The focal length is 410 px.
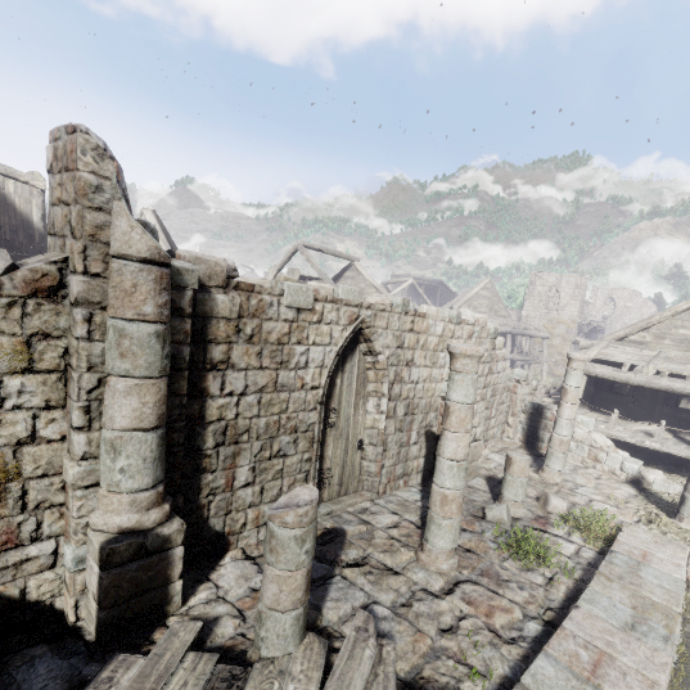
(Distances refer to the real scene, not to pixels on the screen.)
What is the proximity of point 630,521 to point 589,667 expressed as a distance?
271 inches

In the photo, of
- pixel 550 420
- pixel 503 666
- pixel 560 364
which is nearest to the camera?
pixel 503 666

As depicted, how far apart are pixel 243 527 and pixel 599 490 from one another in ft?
35.2

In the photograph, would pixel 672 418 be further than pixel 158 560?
Yes

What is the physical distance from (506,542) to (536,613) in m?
1.99

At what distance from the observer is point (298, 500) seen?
463 centimetres

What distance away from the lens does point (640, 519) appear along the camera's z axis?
10187 mm

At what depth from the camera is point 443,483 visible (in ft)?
22.7

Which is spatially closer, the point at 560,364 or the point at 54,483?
the point at 54,483

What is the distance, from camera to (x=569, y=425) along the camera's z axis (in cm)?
1185

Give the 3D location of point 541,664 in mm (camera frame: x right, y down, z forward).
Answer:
(2422, 3943, 4730)

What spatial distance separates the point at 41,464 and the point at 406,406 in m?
7.23

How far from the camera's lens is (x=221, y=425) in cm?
657

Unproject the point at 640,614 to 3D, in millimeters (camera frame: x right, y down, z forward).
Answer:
(4525, 4137, 5825)

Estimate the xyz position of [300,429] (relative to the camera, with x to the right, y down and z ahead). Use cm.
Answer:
(-83, 162, 773)

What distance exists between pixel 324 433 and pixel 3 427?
5.22 meters

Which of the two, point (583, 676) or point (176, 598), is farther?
point (176, 598)

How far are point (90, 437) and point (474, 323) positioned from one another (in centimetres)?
993

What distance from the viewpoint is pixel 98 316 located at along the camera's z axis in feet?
15.9

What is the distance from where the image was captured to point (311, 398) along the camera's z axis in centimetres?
781

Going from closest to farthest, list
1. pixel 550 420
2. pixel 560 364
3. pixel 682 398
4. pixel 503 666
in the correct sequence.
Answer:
pixel 503 666
pixel 550 420
pixel 682 398
pixel 560 364

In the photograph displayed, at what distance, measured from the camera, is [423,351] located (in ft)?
33.9

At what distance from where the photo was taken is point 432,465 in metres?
11.5
